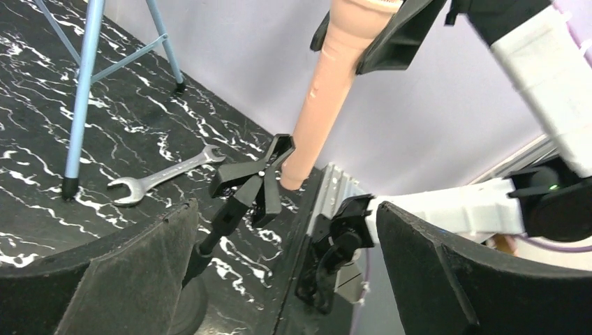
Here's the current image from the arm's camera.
- If you measured from the camera, how much farther would the spot at column 440, row 36 be than the spot at column 500, row 63, in cm? Number only.
= 25.3
- What depth does the camera see the spot at column 324, row 293 at, in cm? Number only.
= 51.0
- What depth would a depth sensor at the camera report for the spot at column 575, row 135, in cm? Number only.
= 31.4
- So how far away from us is the spot at column 426, row 51 in this picture, in cm? Number only.
= 58.7
- Give me the depth of the spot at column 306, row 255. Report lengths in cm. Number only.
= 55.0
- Find the depth of the spot at column 538, row 91. Report lengths in cm. Number only.
= 31.1
